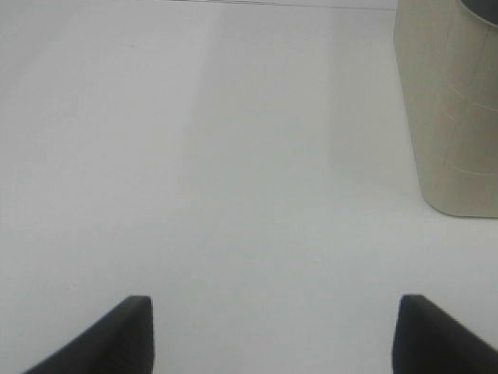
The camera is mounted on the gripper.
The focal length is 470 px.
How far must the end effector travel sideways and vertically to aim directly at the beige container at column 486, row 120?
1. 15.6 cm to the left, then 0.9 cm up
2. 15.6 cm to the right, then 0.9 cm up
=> 2
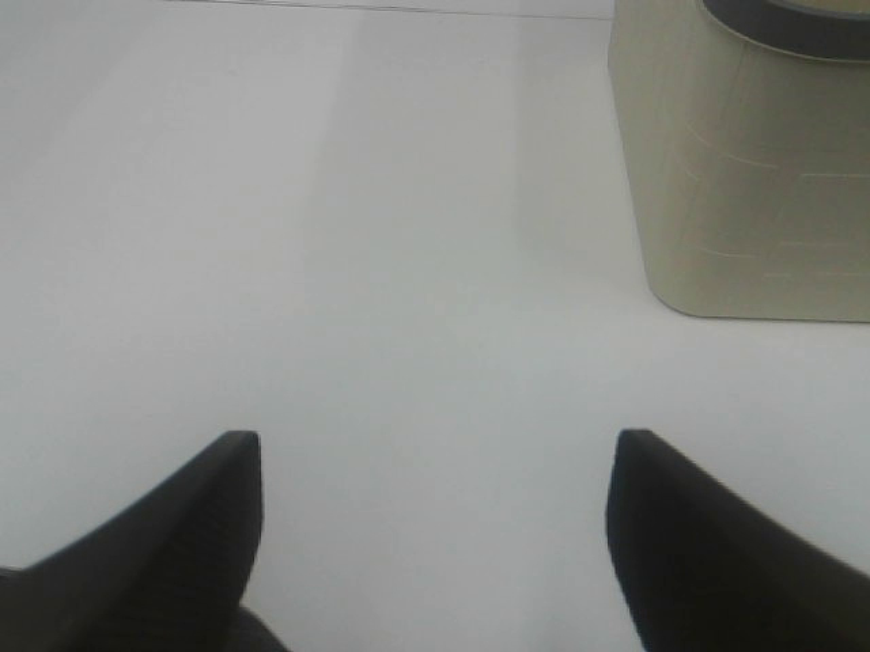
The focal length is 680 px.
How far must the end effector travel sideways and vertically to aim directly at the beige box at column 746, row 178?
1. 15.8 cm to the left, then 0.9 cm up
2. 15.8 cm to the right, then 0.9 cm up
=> 2
